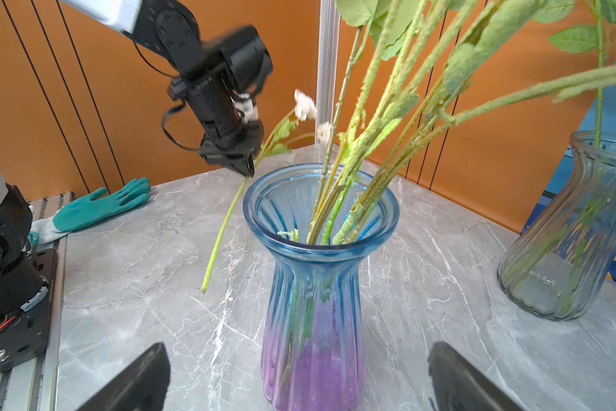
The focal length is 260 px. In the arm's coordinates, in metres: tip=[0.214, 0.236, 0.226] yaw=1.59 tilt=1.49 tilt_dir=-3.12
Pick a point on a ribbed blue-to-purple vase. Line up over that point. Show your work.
Ribbed blue-to-purple vase: pixel (318, 295)
Going straight down, the gripper lands: below the picture
Offset right in the picture ≈ 0.011 m
Offset up in the picture ≈ 0.065 m
Picture right, in the arm's axes = (cos(yaw), sin(yaw)) = (cos(1.59), sin(1.59)) = (-0.019, 1.000)
Picture up, in the arm's axes = (-sin(yaw), cos(yaw)) = (-1.000, -0.019)
Move = offset right * picture right + offset up * picture up = 0.011 * (-0.019, 1.000) + 0.065 * (-1.000, -0.019) = (-0.065, 0.010) m
Goal = tip + move = (0.214, 0.236) + (-0.065, 0.010) = (0.149, 0.246) m
Length of the move = sqrt((-0.065)^2 + 0.010^2) = 0.066 m
Lined up before moving (within 0.02 m)? 0.066 >= 0.02, so no
